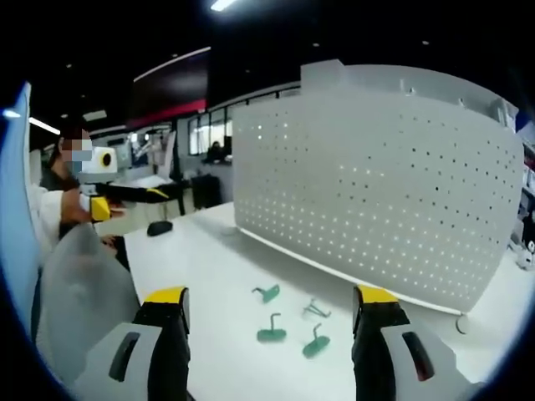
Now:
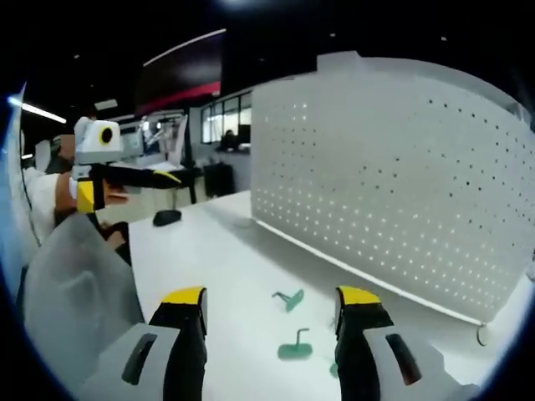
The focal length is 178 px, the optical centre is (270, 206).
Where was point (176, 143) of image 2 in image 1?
[165, 156]
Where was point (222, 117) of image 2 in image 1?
[209, 128]
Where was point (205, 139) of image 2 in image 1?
[192, 151]
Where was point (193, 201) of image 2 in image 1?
[182, 213]
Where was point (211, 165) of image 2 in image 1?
[199, 177]
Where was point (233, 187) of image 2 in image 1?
[220, 198]
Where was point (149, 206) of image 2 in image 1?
[140, 219]
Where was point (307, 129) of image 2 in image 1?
[287, 143]
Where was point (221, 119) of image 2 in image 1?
[207, 131]
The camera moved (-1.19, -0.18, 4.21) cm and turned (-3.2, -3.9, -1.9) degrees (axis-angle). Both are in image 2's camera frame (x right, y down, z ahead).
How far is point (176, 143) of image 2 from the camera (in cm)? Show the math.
Match in image 1: (165, 156)
Lens distortion: too large to triangulate
Depth by eye ≈ 76.4 cm
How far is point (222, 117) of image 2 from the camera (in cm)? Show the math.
Match in image 1: (209, 128)
Lens distortion: too large to triangulate
Depth by eye ≈ 473.9 cm
